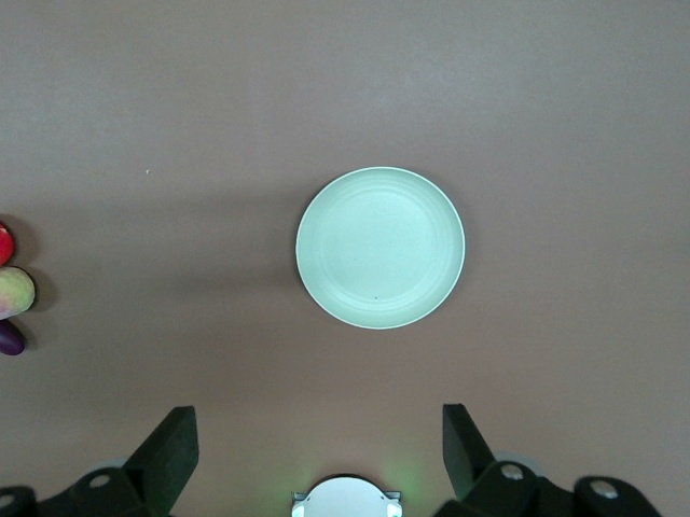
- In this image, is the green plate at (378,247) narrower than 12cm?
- no
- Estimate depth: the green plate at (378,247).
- approx. 57.5cm
